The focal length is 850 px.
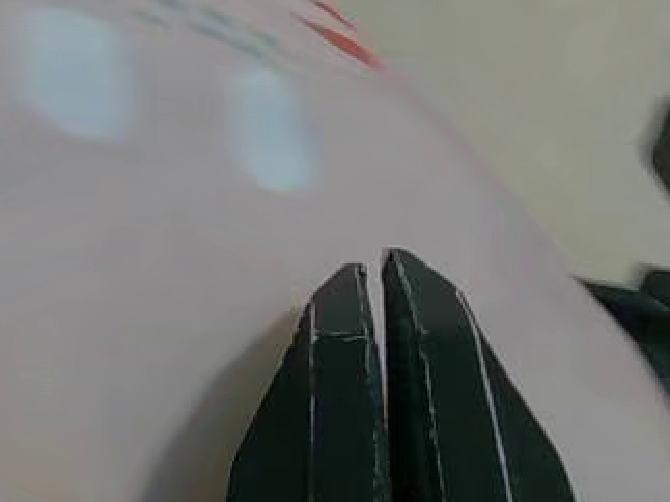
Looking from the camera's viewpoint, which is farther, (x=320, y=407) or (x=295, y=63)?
(x=295, y=63)

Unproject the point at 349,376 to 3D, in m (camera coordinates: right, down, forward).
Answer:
(0.001, 0.012, 0.085)

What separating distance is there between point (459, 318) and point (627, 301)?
157 mm

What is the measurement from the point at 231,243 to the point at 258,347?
0.052 ft

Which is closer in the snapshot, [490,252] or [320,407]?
[320,407]

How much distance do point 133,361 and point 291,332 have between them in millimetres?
22

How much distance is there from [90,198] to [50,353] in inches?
0.97

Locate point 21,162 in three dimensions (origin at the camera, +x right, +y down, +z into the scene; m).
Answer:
(-0.041, -0.011, 0.107)

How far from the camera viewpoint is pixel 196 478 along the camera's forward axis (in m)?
0.090

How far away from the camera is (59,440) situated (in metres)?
0.087

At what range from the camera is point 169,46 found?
0.145m

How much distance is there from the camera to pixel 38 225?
102mm

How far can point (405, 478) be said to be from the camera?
77mm

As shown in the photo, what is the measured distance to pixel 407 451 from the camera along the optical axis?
0.257 feet

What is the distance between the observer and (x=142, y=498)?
0.087 meters

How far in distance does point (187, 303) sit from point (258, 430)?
29 millimetres

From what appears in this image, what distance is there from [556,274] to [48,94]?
0.094 metres

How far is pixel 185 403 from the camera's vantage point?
0.097 meters

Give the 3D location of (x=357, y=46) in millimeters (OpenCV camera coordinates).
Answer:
(6, -53, 216)

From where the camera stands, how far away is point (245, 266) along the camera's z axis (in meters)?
0.114
